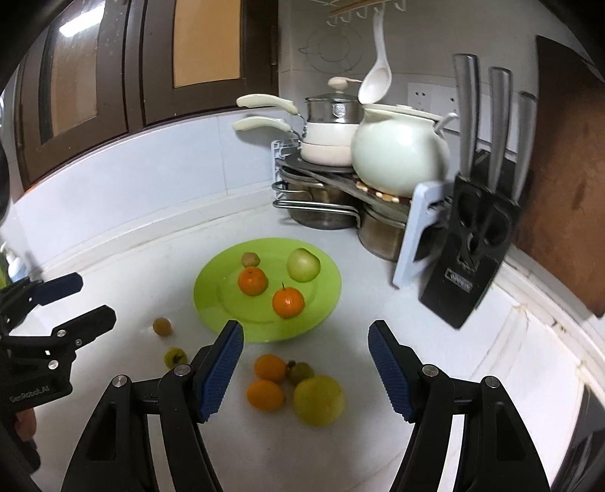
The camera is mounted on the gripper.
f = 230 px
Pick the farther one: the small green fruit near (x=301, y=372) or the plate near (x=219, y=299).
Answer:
the plate
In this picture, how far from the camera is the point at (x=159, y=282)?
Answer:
~0.359 m
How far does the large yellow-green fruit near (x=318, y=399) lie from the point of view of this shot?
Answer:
~0.178 m
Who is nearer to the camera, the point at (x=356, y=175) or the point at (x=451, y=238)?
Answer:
the point at (x=451, y=238)
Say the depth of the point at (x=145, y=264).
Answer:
~0.397 m
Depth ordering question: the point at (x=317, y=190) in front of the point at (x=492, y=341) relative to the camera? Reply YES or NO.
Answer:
NO
